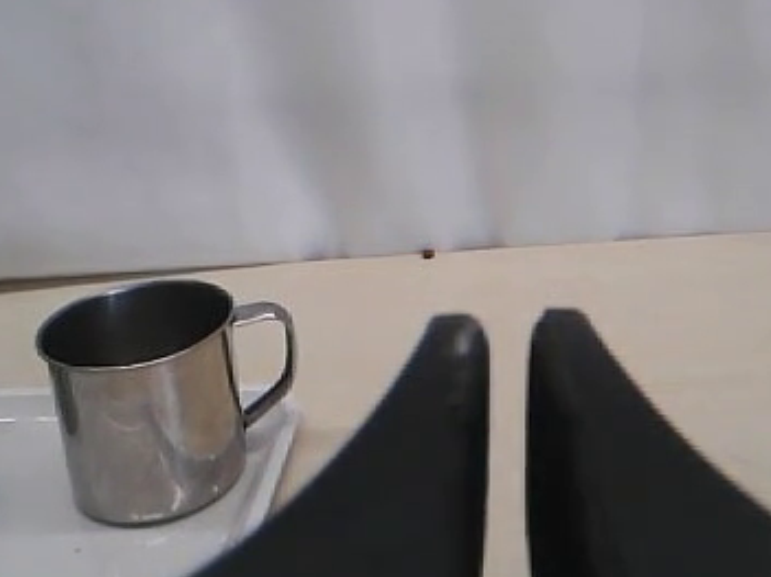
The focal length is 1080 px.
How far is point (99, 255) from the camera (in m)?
0.704
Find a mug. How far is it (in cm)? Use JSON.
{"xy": [152, 417], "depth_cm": 45.7}
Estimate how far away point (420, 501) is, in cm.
7.7
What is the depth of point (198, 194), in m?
0.697
